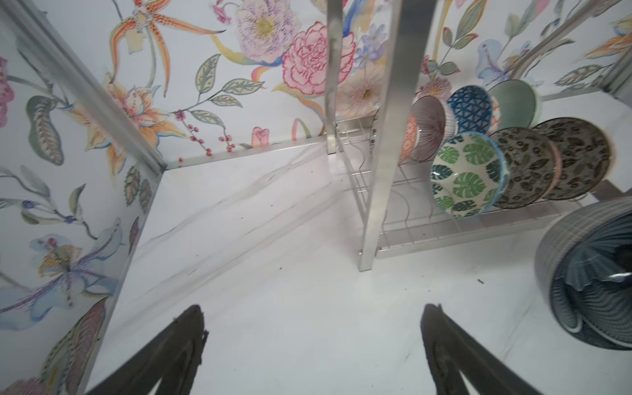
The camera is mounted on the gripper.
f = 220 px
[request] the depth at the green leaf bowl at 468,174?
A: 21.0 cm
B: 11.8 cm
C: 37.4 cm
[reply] C
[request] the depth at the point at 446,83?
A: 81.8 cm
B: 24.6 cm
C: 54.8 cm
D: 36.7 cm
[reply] C
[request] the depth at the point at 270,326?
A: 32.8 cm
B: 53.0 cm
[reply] A
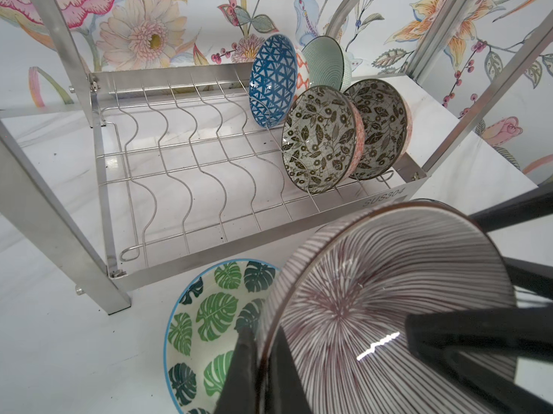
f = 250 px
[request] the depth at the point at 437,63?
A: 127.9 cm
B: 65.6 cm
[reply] B
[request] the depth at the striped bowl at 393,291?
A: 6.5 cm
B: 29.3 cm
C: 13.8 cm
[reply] C
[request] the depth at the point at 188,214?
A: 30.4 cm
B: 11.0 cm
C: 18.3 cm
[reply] A
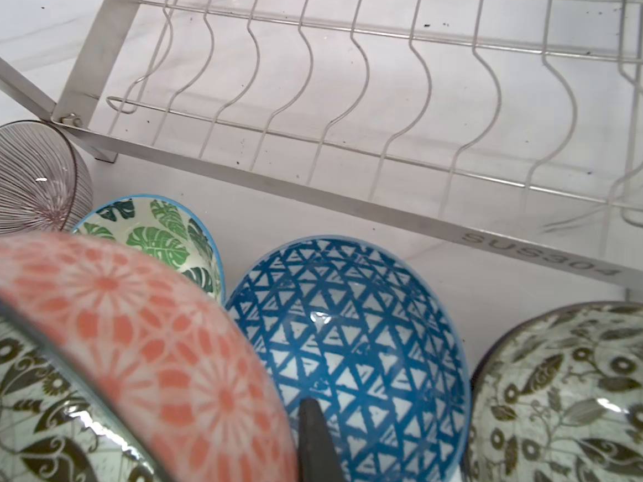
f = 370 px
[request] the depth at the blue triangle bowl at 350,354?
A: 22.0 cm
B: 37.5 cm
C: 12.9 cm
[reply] A
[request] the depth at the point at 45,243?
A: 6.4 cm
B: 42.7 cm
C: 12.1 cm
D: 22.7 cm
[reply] A
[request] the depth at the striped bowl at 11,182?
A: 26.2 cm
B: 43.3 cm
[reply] A
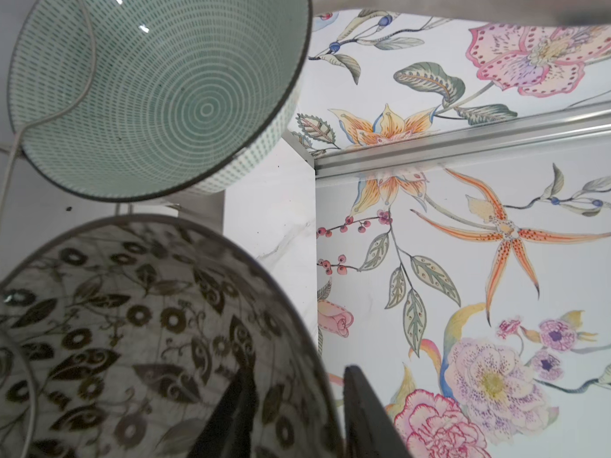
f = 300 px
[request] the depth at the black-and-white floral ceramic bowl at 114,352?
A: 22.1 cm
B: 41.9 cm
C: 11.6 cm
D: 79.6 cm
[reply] C
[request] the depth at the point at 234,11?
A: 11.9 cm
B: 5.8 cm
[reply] A
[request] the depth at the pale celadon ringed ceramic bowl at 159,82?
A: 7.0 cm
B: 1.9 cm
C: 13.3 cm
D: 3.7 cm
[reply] C
